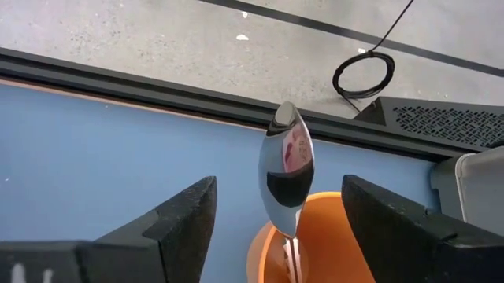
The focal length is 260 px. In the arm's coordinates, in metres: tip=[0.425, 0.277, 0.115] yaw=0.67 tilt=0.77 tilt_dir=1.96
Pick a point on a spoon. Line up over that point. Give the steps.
Spoon: pixel (285, 170)
Going straight down, the gripper lands at: (277, 187)
Error right in the image ≈ -0.008 m, ignoring height (the point only appears right of the landing spot because of the viewpoint)
Error up in the image ≈ -0.001 m
Image right, in the arm's axes = (cos(yaw), sin(yaw)) = (cos(0.67), sin(0.67)) = (0.784, 0.621)
Image up, in the arm's axes = (-sin(yaw), cos(yaw)) = (-0.621, 0.784)
Move = error right × image right + error up × image up = -0.008 × (0.784, 0.621) + (-0.001) × (-0.621, 0.784) = (-0.006, -0.006) m
Goal = tip + move = (0.425, 0.277) + (-0.006, -0.006) = (0.419, 0.271) m
Distance to move = √((-0.006)² + (-0.006)²) = 0.008 m
Already lined up (within 0.02 m)? 0.008 < 0.02, so yes
